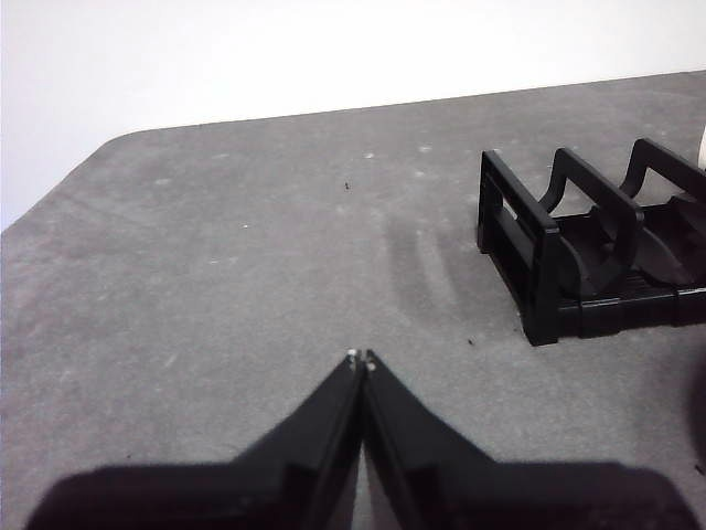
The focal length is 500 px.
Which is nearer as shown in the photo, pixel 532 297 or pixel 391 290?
pixel 532 297

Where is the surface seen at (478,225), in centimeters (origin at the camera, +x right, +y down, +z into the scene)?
(9.9, -3.4, 42.4)

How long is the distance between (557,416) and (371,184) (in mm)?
315

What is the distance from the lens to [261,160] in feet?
1.940

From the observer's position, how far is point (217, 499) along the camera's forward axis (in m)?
0.052

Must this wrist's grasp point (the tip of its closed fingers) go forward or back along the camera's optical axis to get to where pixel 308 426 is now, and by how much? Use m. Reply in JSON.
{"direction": "back", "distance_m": 0.043}

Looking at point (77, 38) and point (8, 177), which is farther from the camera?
point (8, 177)

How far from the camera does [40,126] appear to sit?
72.8 cm

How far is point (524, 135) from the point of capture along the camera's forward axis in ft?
1.931

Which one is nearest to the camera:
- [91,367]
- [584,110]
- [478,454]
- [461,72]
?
[478,454]

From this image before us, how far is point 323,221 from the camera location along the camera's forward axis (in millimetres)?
452

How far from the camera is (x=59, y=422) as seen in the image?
0.279m

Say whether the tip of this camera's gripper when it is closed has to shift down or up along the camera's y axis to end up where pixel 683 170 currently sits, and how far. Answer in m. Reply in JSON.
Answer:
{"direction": "up", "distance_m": 0.086}

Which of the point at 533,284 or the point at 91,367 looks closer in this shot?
the point at 533,284

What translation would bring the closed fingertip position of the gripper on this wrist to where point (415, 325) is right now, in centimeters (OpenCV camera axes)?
(3.5, 1.1, 19.0)

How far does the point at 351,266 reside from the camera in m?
0.386

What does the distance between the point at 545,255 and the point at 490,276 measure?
0.305 feet

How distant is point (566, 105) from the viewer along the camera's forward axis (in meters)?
0.664

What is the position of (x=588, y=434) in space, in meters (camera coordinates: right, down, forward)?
(0.110, 0.082, 0.244)

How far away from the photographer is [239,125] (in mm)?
723

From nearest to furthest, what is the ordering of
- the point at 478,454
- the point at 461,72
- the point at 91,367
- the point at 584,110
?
the point at 478,454 → the point at 91,367 → the point at 584,110 → the point at 461,72

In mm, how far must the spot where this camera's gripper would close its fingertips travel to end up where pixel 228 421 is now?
164

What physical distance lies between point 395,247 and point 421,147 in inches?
8.78

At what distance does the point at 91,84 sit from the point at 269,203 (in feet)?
1.343

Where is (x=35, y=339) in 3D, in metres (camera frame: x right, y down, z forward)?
(-0.221, 0.050, 0.341)

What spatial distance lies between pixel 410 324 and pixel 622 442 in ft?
0.438

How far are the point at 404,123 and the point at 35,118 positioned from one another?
20.78 inches
